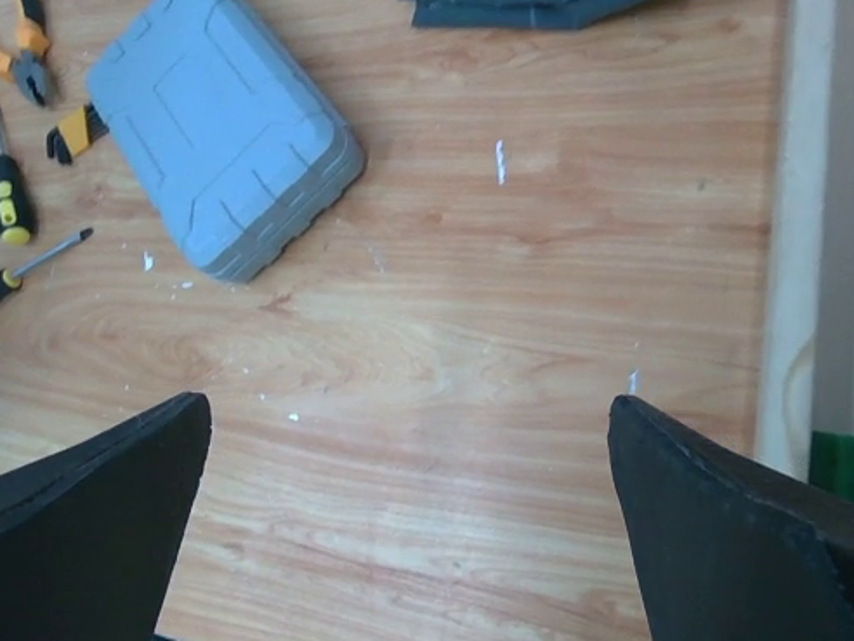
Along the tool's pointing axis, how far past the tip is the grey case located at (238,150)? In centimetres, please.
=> 24.6 centimeters.
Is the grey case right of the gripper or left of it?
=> Left.
